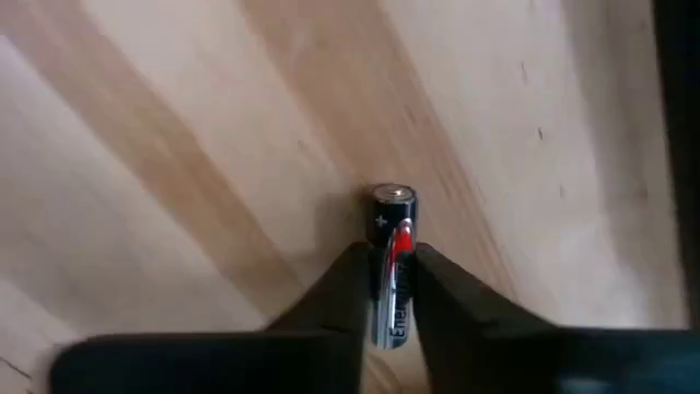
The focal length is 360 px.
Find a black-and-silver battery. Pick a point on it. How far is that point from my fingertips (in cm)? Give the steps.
Where the fingertips would meet: at (390, 259), depth ≈ 10.9 cm
Black-and-silver battery: at (392, 209), depth ≈ 8.6 cm
Forward = object depth − fingertip depth = 8.6 − 10.9 = -2.3 cm
Right of the fingertips ≈ -0.2 cm
Down from the fingertips ≈ -1.6 cm
Total distance = √(forward² + right² + down²) = √((-2.3)² + (-0.2)² + (-1.6)²) = 2.8 cm
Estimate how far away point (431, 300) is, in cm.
7.8
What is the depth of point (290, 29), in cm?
7.8
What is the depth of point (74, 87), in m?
0.074
